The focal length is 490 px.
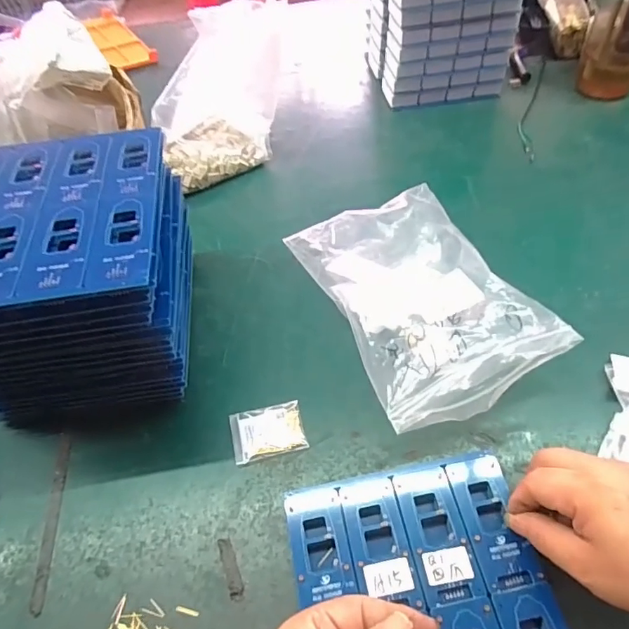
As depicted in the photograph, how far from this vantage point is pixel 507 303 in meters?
0.39

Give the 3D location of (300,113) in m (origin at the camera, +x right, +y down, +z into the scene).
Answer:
(-0.019, -0.292, 0.743)

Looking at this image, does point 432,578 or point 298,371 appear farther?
point 298,371

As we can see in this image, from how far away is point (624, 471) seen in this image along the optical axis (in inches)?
10.97

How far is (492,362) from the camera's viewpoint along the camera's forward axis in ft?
1.17

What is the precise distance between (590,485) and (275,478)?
22.1 centimetres

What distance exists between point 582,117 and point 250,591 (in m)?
0.72

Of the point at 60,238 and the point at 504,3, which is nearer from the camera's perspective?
the point at 60,238

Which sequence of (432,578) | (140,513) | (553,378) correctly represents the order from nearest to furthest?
(432,578) < (140,513) < (553,378)

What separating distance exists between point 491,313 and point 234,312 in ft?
0.81

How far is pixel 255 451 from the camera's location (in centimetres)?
39.0

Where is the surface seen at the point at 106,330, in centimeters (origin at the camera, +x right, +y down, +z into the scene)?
(-14.6, 1.2, 34.9)

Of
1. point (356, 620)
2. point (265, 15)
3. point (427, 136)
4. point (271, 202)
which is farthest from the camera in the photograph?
point (427, 136)

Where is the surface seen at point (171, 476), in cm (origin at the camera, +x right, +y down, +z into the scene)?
(-11.5, 13.0, 38.7)

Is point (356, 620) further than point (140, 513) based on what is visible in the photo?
No

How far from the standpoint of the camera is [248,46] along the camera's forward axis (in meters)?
0.57

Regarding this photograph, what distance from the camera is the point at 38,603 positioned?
0.34 meters

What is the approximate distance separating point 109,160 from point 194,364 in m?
0.18

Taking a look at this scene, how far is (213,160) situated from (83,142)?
21.4 cm

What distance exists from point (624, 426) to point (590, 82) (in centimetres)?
55.6

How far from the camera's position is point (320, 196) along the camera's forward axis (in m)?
0.62

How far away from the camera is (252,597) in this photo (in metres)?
0.33

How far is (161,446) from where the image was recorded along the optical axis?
0.41 meters
